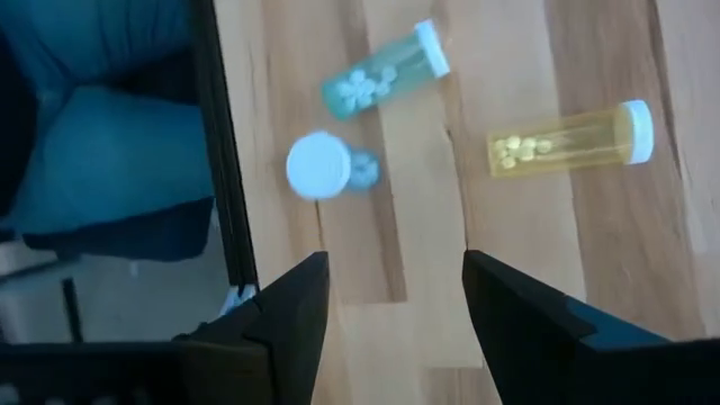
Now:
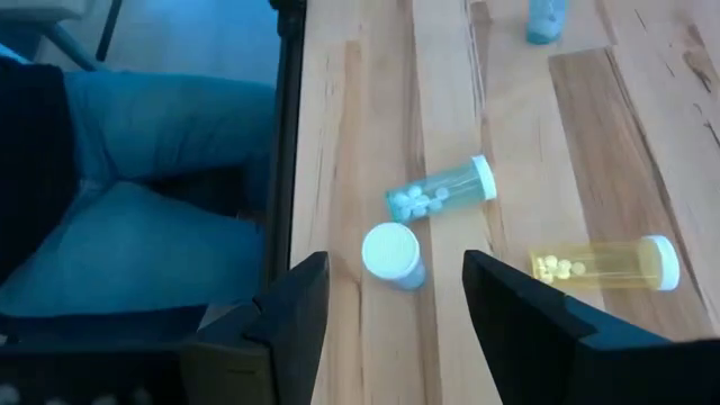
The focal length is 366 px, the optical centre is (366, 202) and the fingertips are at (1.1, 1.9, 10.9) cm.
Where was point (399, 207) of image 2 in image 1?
[343, 98]
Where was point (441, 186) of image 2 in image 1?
[387, 64]
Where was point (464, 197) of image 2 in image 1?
[414, 76]
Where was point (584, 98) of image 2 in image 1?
out of view
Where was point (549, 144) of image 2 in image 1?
out of view
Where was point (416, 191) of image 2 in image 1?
[359, 77]
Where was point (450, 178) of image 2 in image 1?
[394, 55]
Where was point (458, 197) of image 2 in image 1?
[407, 76]
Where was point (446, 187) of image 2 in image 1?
[393, 65]
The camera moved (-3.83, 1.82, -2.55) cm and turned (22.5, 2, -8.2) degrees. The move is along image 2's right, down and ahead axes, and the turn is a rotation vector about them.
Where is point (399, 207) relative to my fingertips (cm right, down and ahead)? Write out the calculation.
Same point in image 1: (343, 98)
Lens distortion: small
With the camera's turn undone = (343, 98) rotated by (-22.5, -2, 8.2) degrees = (335, 241)
Parallax in x = 335 − 399 = -64 px
Pixels from centre = 335 − 366 = -31 px
Depth = (focal length × move right − pixels from centre × move ahead) / parallax = (366 × (-3.83) − (-31) × (-2.55)) / (-64) = (-1401.78 − 79.05) / (-64) = -1480.83 / (-64) = 23.1 cm
Right of the camera = (x − centre x) × depth / focal length = (399 − 366) × 23.1 / 366 = 2.1 cm
Down from the camera = (y − centre y) × depth / focal length = (207 − 202) × 23.1 / 366 = 0.3 cm
From the fingertips = (right, down, depth) − fingertips = (2.1, 0.3, 23.1) − (1.1, 1.9, 10.9) = (1.0, -1.6, 12.2) cm
Between the fingers? no
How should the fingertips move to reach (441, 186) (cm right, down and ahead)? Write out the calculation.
Same point in image 1: (387, 64)
Lens distortion: small
With the camera's turn undone = (387, 64) rotated by (-22.5, -2, 8.2) degrees = (381, 217)
Parallax in x = 381 − 441 = -60 px
Pixels from centre = 381 − 366 = 15 px
Depth = (focal length × move right − pixels from centre × move ahead) / parallax = (366 × (-3.83) − 15 × (-2.55)) / (-60) = (-1401.78 − (-38.25)) / (-60) = -1363.53 / (-60) = 22.7 cm
Right of the camera = (x − centre x) × depth / focal length = (441 − 366) × 22.7 / 366 = 4.7 cm
Down from the camera = (y − centre y) × depth / focal length = (186 − 202) × 22.7 / 366 = -1.0 cm
From the fingertips = (right, down, depth) − fingertips = (4.7, -1.0, 22.7) − (1.1, 1.9, 10.9) = (3.6, -2.9, 11.8) cm
Between the fingers? no
